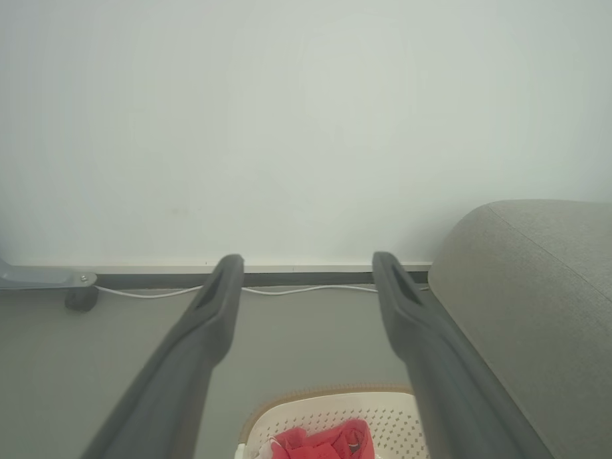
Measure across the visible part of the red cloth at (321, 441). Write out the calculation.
Actual size ≈ 13.7 cm
Edge pixels: (277, 441), (371, 441)
Apparent size = 371 − 277 = 94 px
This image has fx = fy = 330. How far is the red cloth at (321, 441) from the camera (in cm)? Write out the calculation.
Distance = focal length × actual size / apparent size = 330 × 13.7 / 94 = 48.1 cm
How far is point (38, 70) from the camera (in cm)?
48.9
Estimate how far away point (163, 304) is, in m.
0.735
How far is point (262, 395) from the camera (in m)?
0.588
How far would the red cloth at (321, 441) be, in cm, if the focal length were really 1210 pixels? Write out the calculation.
Distance = focal length × actual size / apparent size = 1210 × 13.7 / 94 = 176.4 cm
